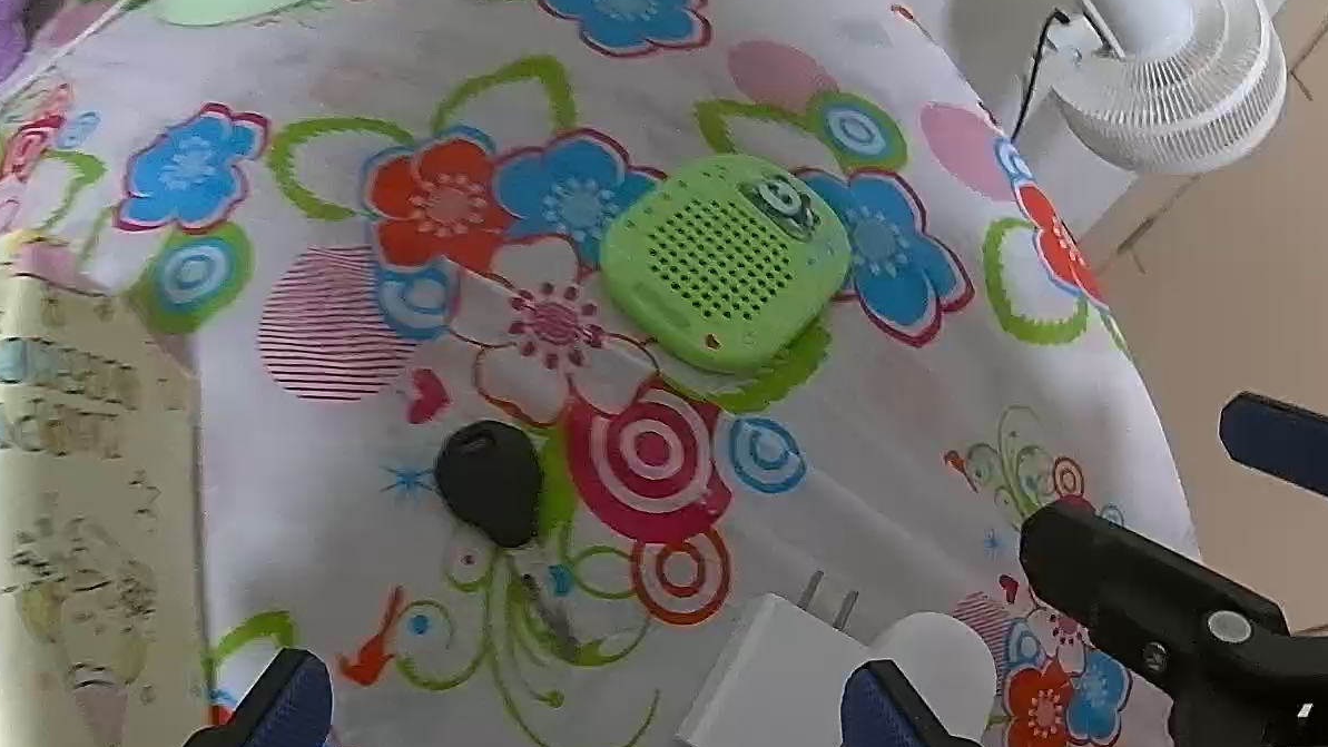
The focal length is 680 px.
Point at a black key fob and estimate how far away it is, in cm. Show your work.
Position in the image: (492, 483)
Opposite edges: (483, 536), (492, 420)
Span in pixels = √((492 - 483)² + (536 - 420)²) = 116 px
Physical span ≈ 3.5 cm
Depth = focal length · physical span / span in pixels = 680 · 3.5 / 116 = 20.5 cm
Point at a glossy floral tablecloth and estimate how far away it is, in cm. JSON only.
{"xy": [397, 60], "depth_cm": 26.5}
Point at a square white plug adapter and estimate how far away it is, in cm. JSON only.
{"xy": [770, 711], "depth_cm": 16.5}
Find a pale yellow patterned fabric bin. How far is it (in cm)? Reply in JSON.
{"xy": [52, 405], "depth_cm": 12.1}
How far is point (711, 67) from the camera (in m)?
0.269
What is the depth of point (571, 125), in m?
0.252
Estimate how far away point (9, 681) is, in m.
0.091
